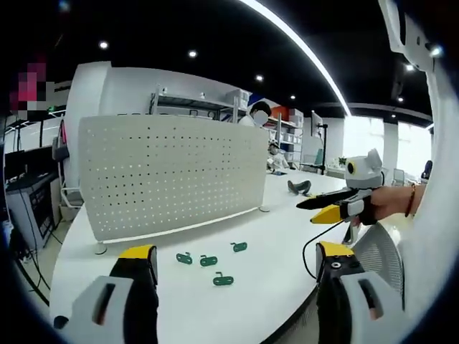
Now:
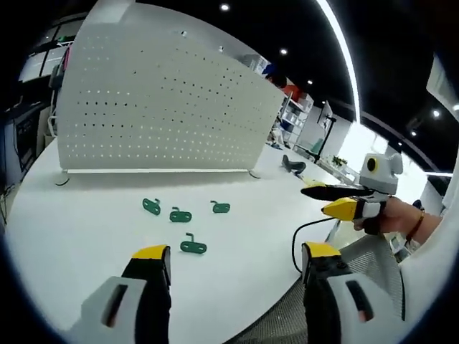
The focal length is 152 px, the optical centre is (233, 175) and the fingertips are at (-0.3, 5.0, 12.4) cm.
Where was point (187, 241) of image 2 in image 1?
[217, 277]
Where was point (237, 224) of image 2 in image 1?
[256, 256]
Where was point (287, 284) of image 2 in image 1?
[305, 292]
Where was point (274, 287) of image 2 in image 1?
[293, 297]
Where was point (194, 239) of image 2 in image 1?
[223, 275]
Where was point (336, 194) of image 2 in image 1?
[328, 201]
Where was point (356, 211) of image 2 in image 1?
[341, 214]
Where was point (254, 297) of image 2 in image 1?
[278, 308]
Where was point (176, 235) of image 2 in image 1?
[208, 275]
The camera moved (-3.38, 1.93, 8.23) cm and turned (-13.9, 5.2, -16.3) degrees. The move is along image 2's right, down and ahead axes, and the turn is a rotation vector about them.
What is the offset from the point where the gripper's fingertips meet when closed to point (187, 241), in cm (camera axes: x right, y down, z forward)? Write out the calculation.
Same point in image 1: (217, 277)
Lens distortion: too large to triangulate
Depth ≈ 22.0 cm
Right of the camera ≈ -7.3 cm
Down from the camera ≈ 10.7 cm
From the fingertips = (right, down, depth) - fingertips = (-7.3, 10.7, 22.0) - (-0.3, 5.0, 12.4) = (-7.0, 5.7, 9.6) cm
Between the fingers? no
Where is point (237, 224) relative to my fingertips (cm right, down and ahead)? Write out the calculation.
Same point in image 1: (256, 256)
Lens distortion: large, but it mostly cancels out here
Without the rotation = (256, 256) rotated by (13.9, -5.2, 16.3) degrees = (224, 214)
Disparity in x = 224 - 237 = -13 px
Pixels from centre = 224 - 233 = -9 px
Depth = (focal length * move right - pixels from centre * move ahead) / disparity = (152 * (-3.38) - (-9) * 8.23) / (-13) = (-513.76 - (-74.07)) / (-13) = -439.69 / (-13) = 33.8 cm
Right of the camera ≈ 0.9 cm
Down from the camera ≈ 11.4 cm
From the fingertips = (right, down, depth) - fingertips = (0.9, 11.4, 33.8) - (-0.3, 5.0, 12.4) = (1.2, 6.4, 21.4) cm
Between the fingers? no
